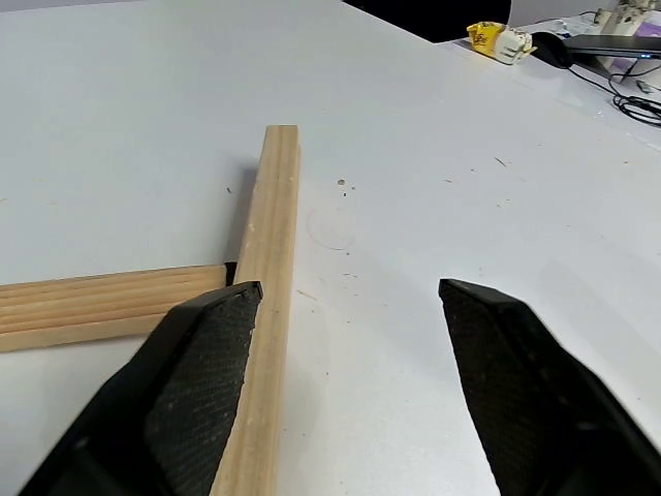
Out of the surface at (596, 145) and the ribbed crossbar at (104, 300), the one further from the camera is the surface at (596, 145).
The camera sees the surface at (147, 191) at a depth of 187 millimetres.
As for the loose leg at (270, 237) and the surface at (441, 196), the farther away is the surface at (441, 196).
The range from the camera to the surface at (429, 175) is 256 millimetres.
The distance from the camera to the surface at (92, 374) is 122 millimetres.
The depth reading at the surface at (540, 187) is 277 millimetres.
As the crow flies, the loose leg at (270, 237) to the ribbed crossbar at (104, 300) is 72 millimetres.
